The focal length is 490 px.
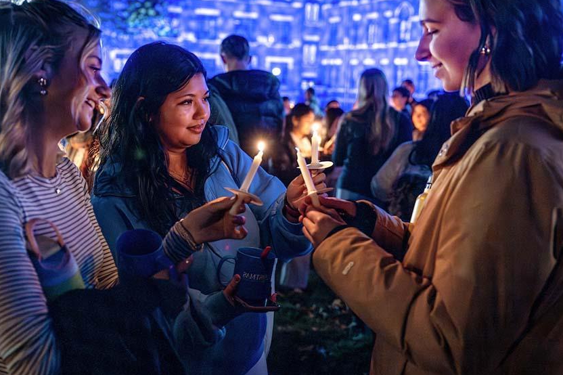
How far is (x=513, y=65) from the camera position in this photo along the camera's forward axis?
1.63 meters

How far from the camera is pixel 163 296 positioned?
1634 millimetres

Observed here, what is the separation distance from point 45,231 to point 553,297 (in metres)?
1.62

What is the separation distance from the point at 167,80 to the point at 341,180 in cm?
414

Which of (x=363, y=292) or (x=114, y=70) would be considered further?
(x=114, y=70)

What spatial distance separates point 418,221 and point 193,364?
128cm

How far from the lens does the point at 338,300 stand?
6687mm

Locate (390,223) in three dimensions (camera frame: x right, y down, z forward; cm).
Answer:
(49, 16, 221)

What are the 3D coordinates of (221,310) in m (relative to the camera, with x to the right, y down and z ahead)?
(-0.25, 0.51, 2.03)

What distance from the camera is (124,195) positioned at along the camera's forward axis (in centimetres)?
238

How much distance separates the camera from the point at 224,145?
2.83m

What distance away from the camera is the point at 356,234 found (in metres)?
1.78

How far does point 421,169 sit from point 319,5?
4520cm

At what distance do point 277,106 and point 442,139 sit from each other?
2.12 metres

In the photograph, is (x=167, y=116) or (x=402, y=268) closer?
(x=402, y=268)

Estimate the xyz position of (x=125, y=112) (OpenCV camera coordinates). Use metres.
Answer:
(-0.82, -0.39, 2.54)

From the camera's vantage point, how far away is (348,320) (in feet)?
20.2

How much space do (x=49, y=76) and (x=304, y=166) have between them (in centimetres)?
95

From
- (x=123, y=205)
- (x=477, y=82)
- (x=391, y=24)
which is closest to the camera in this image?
(x=477, y=82)

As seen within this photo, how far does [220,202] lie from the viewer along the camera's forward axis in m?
1.95

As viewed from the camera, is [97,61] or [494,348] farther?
[97,61]

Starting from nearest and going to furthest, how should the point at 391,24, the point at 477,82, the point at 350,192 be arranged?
the point at 477,82
the point at 350,192
the point at 391,24

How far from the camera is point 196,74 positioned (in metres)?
2.56
